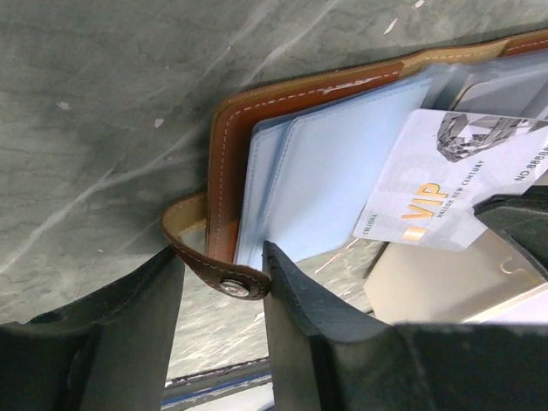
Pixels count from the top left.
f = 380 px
- tool tip to the pale VIP credit card at (x=469, y=157) along axis (cm): 1.8
- required lateral move for the pale VIP credit card at (x=469, y=157): right
